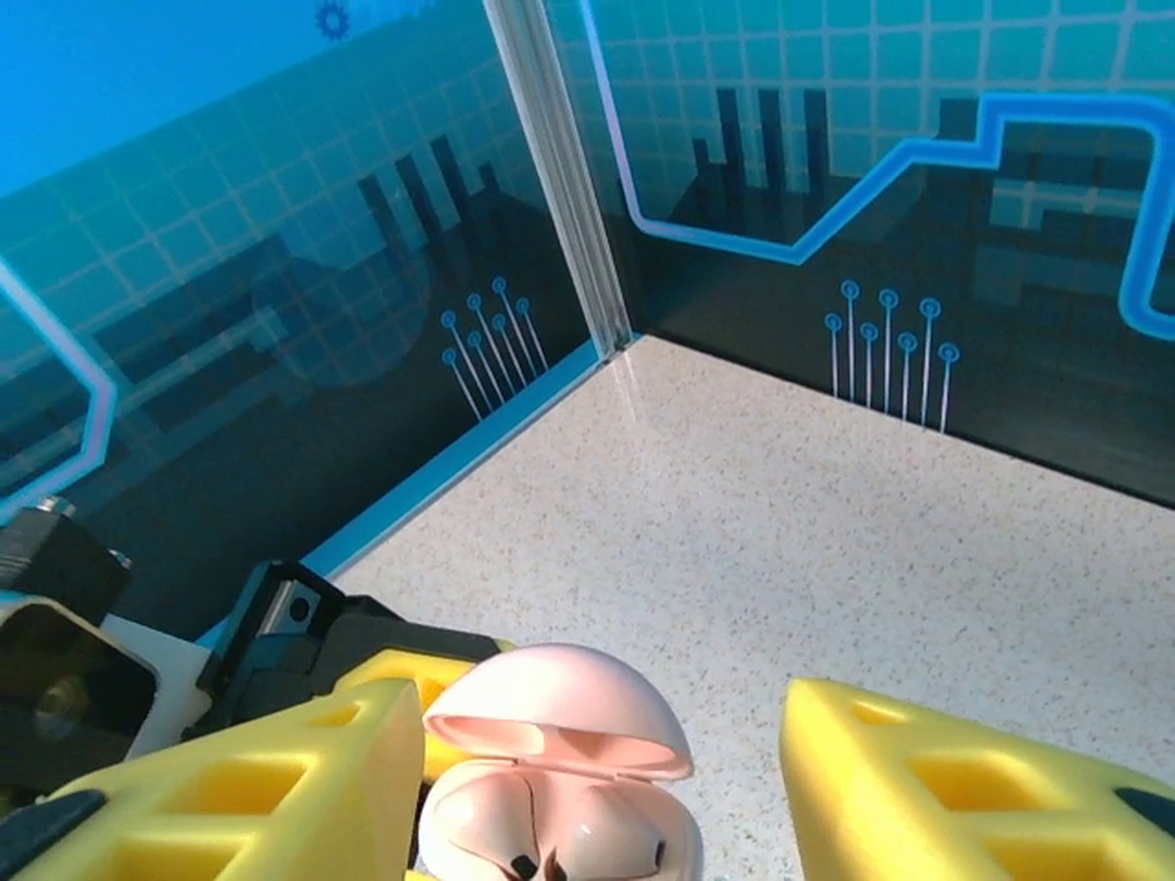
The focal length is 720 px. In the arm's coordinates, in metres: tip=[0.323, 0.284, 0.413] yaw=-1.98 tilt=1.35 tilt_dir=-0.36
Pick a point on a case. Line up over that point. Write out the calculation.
Case: at (560, 837)
Where the gripper would land: (666, 852)
Gap right in the picture ≈ -0.018 m
Gap up in the picture ≈ 0.004 m
Picture right, in the arm's axes = (cos(yaw), sin(yaw)) = (cos(-1.98), sin(-1.98)) = (-0.398, -0.917)
Picture up, in the arm's axes = (-sin(yaw), cos(yaw)) = (0.917, -0.398)
Move = gap right · picture right + gap up · picture up = -0.018 · (-0.398, -0.917) + 0.004 · (0.917, -0.398) = (0.011, 0.015) m
Target = tip + move = (0.323, 0.284) + (0.011, 0.015) = (0.334, 0.299) m
Length of the move = √(0.011² + 0.015²) = 0.019 m
Lined up before the move (within 0.02 m)? 0.019 < 0.02, so yes
